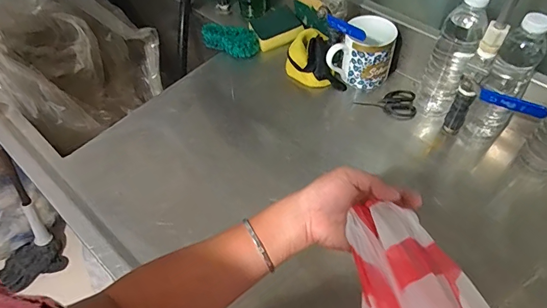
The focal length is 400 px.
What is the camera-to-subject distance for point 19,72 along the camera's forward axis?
0.771 m

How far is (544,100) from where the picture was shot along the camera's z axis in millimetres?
619

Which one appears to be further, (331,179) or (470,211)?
(470,211)

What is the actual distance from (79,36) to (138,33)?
17.3 centimetres

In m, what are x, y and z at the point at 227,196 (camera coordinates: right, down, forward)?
(-0.075, 0.069, 0.645)

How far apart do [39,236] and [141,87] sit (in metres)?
0.730

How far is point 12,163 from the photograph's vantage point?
1279 millimetres

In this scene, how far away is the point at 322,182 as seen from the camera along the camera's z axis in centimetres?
40.3

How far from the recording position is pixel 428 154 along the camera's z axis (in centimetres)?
74.6

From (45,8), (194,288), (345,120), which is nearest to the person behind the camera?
(194,288)

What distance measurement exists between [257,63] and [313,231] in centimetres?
49.9

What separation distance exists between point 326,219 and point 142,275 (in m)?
0.187

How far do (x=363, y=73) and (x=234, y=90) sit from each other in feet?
0.808

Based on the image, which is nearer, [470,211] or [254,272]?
[254,272]

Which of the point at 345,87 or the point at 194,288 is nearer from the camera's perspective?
the point at 194,288

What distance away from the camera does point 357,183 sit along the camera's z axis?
395 millimetres

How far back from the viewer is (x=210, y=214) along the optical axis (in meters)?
0.635

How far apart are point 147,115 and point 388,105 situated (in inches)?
17.21

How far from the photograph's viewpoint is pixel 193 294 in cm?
37.8

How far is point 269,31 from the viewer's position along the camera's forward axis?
0.816 meters

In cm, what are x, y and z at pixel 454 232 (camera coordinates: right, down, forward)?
(31.6, 13.6, 68.9)

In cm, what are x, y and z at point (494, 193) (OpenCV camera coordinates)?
(37.0, 6.6, 66.1)

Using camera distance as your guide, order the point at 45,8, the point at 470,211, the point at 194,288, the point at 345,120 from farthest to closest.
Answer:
the point at 45,8
the point at 345,120
the point at 470,211
the point at 194,288
